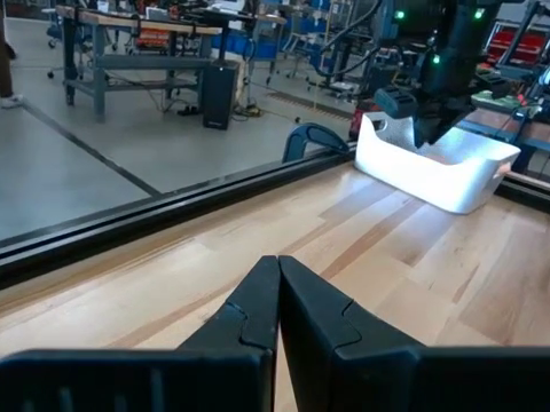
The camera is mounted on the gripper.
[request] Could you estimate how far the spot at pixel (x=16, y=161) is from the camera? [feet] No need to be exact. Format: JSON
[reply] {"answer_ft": 7}
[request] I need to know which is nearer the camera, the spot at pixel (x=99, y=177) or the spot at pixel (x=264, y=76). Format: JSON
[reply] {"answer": "spot at pixel (x=99, y=177)"}
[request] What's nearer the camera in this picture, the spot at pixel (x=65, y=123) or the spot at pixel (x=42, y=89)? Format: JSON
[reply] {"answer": "spot at pixel (x=65, y=123)"}
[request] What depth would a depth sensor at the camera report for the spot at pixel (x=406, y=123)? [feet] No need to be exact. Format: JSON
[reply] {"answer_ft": 2}
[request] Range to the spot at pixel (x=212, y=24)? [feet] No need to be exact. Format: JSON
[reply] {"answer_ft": 13}
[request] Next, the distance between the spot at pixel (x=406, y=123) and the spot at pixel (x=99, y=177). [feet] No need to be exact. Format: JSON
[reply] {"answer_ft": 7}
